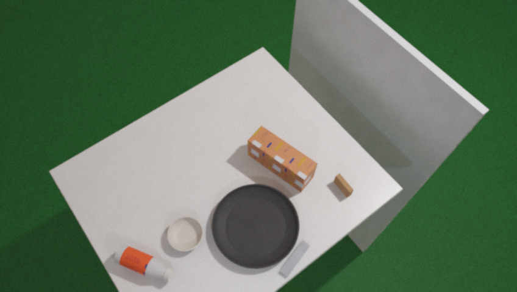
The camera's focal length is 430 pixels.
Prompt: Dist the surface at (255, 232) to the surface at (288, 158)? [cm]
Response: 20.3

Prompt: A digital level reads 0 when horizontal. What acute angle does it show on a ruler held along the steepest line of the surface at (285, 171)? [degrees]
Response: 90

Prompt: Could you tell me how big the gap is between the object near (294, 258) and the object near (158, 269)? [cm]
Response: 25.0

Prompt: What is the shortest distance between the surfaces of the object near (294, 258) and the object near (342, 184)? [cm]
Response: 16.6

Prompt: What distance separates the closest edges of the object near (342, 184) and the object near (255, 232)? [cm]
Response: 13.3

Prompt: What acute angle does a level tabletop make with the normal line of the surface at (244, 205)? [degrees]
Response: 90

